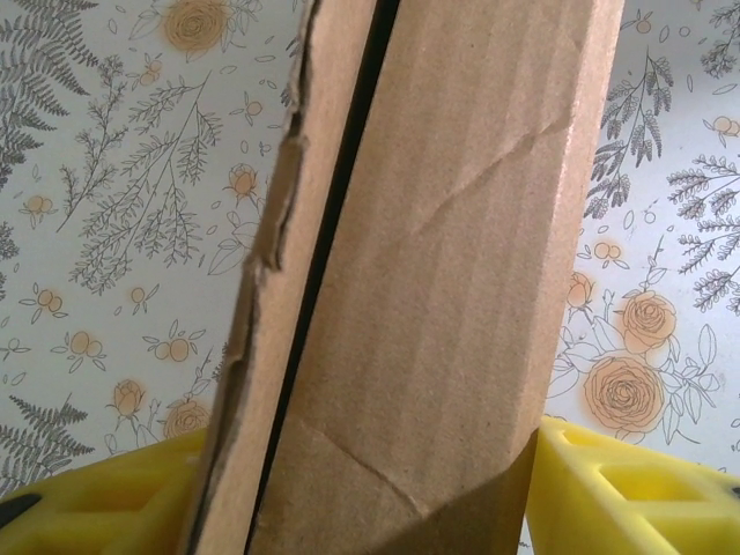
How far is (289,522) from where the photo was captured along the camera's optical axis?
7.5 cm

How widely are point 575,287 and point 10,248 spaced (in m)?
0.34

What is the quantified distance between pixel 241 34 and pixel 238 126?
0.216ft

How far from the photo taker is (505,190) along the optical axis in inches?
3.20

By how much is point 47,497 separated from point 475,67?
10.0 centimetres

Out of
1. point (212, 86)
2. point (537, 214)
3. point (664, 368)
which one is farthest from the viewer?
point (212, 86)

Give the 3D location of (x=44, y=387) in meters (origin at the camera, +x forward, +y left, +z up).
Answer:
(0.257, 0.190, -0.063)

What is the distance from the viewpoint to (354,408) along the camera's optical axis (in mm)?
77

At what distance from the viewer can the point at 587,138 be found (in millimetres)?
86

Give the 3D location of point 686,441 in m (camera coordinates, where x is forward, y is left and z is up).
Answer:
(0.221, -0.155, -0.081)

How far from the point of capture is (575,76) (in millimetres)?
84

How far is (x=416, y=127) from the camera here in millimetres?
85

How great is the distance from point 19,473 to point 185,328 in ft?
0.40

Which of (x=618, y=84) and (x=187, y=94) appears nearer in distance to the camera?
(x=618, y=84)

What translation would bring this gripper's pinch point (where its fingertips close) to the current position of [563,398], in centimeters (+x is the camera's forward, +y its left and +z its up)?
(13.7, -9.6, -2.7)

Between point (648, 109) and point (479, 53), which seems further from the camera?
point (648, 109)

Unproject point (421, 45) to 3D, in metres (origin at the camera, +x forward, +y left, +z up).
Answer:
(0.088, -0.009, 0.045)

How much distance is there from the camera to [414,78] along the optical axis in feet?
0.28

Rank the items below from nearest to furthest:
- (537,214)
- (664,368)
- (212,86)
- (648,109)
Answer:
(537,214) → (664,368) → (648,109) → (212,86)

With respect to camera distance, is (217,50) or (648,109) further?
(217,50)

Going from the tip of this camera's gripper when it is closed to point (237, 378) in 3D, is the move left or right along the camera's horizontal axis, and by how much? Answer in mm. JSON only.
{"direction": "left", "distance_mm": 18}

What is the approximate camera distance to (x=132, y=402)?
251mm

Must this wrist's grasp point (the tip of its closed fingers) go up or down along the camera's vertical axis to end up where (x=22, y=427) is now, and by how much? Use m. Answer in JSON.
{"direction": "down", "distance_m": 0.050}

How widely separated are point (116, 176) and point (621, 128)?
0.30m

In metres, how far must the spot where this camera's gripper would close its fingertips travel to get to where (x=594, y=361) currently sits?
0.18

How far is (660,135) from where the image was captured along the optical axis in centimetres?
25.1

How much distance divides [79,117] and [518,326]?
322 millimetres
